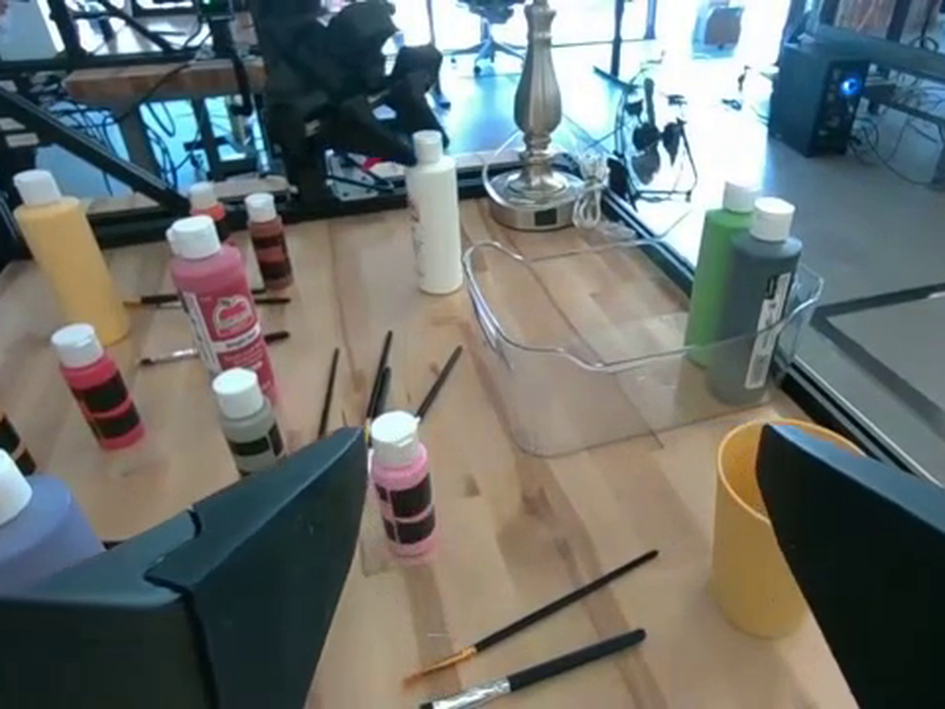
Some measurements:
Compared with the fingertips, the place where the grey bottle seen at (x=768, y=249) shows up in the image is higher.
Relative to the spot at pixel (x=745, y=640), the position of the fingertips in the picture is higher.
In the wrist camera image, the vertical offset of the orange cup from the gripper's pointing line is 0.183 m down.
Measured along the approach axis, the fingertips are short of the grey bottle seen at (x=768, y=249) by 0.352 m.
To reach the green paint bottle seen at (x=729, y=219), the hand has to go right.
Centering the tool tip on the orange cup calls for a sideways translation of 0.115 m to the right.
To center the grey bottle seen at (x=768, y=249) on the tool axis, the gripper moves 0.165 m to the right and 0.035 m down.
